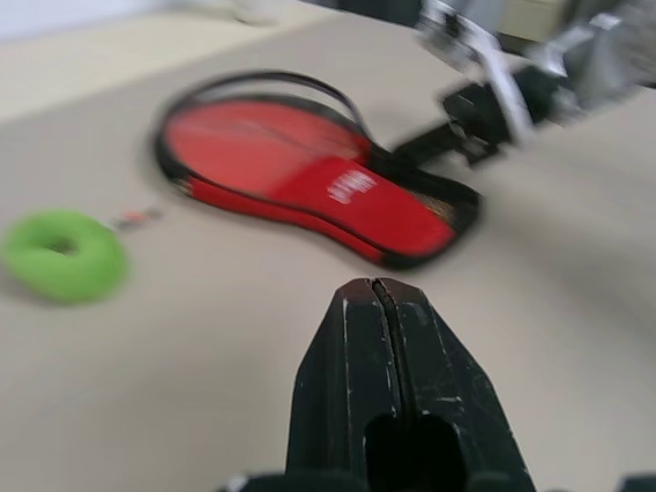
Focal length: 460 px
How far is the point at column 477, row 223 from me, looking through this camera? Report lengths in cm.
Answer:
34 cm.
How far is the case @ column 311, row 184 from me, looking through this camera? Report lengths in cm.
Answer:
33 cm.
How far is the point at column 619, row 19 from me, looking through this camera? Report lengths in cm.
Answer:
29 cm.
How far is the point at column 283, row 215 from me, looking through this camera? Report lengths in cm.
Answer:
31 cm.
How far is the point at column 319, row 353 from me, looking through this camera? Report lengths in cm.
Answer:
7 cm.
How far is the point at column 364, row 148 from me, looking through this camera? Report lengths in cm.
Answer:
39 cm.
